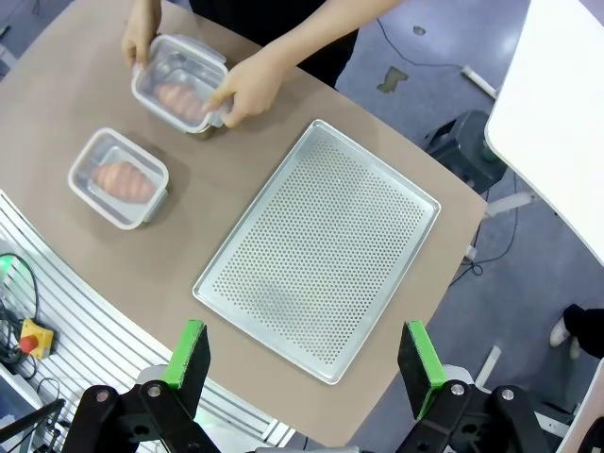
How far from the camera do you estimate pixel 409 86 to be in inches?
66.98

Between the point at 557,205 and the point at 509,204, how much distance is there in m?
0.32

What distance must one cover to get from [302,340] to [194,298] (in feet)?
0.67

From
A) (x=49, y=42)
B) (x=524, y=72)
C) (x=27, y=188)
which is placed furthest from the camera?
(x=524, y=72)

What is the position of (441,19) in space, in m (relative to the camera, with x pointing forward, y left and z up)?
(1.812, -0.913, 1.406)

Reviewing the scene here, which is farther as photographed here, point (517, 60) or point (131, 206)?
point (517, 60)

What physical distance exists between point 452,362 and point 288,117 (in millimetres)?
1447

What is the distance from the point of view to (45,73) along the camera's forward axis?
60.2cm

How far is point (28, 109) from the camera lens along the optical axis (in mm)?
586

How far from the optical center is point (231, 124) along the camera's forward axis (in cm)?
53.5

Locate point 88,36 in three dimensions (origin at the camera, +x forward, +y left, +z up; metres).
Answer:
(0.623, 0.530, 0.485)

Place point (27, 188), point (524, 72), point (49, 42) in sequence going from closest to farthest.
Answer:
1. point (27, 188)
2. point (49, 42)
3. point (524, 72)

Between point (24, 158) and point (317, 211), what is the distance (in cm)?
67.0

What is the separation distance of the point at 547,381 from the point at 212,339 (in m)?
2.05

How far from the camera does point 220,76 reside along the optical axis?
586 millimetres

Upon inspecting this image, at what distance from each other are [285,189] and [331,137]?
14.0 cm

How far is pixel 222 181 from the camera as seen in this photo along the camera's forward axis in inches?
24.12

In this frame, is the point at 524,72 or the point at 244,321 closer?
the point at 244,321

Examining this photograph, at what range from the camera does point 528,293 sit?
159.6 centimetres

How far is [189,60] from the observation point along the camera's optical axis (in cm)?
59.0

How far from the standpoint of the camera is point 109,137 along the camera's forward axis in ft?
1.81

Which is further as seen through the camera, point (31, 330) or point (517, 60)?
point (517, 60)

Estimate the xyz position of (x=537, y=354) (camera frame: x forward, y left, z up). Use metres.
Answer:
(1.558, -1.361, -0.706)
